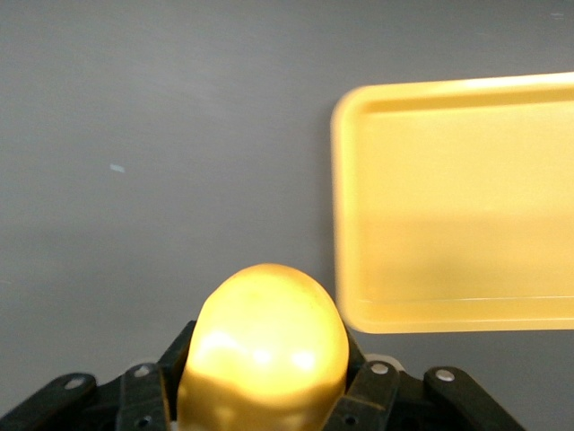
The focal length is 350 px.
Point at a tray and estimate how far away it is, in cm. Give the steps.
Location: (453, 171)
Edges: (452, 81), (458, 330)
Size in the image = sqrt((458 - 452)^2 + (330 - 81)^2) = 249 px
Real size ≈ 26.0 cm
Depth = focal length * real size / size in the image = 350 * 26.0 / 249 = 36.5 cm
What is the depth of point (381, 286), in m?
0.40
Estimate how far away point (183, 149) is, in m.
0.39
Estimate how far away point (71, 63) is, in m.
0.38
